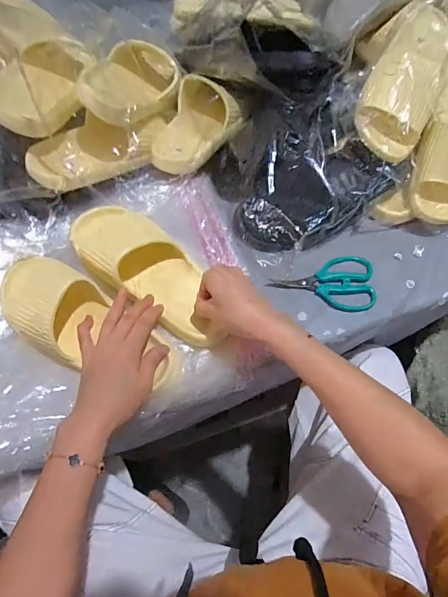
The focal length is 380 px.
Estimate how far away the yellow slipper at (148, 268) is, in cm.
50.9
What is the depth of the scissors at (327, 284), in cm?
55.3
